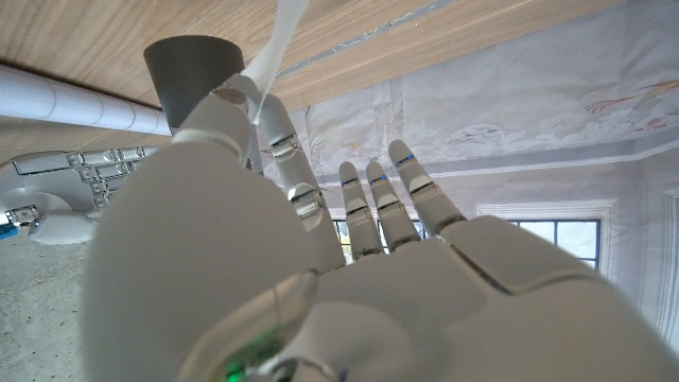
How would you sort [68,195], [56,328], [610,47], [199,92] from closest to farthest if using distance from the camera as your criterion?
[199,92] → [68,195] → [610,47] → [56,328]

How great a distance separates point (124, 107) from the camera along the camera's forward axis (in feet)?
0.962

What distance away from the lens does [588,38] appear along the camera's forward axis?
1.256 ft

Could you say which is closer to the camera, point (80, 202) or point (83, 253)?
point (80, 202)

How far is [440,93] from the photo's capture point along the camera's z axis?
481mm

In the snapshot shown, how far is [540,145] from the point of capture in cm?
42.6

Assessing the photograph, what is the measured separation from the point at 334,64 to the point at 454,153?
11.68 inches

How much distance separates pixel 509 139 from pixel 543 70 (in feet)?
0.373

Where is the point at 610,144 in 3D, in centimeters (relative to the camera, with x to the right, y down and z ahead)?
(45.8, -8.0, 39.1)

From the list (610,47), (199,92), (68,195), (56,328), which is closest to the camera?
(199,92)

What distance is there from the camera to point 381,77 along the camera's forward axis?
48.4 cm

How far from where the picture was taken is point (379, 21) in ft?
0.823

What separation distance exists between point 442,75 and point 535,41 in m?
0.147

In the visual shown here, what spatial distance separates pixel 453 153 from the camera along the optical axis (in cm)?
48.5

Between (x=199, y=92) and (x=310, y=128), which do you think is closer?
(x=199, y=92)

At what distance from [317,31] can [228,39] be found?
0.088 m

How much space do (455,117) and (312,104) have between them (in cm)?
33.8

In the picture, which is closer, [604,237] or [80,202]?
[80,202]

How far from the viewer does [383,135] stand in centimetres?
54.8

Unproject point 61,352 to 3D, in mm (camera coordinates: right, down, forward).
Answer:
(-706, 369, 610)

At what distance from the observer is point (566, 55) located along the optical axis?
0.397 m

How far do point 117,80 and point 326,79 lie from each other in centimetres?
28.1

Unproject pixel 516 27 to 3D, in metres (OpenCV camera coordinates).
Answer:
(0.275, -0.237, 0.357)
